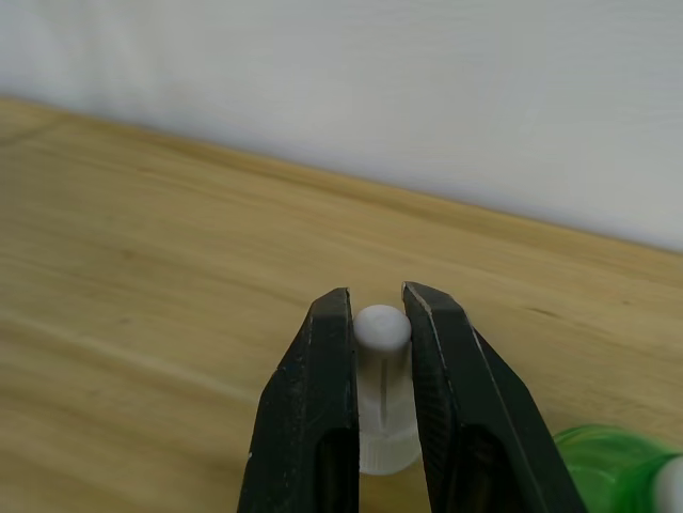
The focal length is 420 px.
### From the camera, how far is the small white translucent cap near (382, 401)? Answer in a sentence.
The estimated depth of the small white translucent cap near (382, 401) from the camera is 3.7 in.

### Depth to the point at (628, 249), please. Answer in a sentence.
The depth of the point at (628, 249) is 8.5 in.

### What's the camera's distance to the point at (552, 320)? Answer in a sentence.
The z-distance from the camera to the point at (552, 320) is 7.2 in.

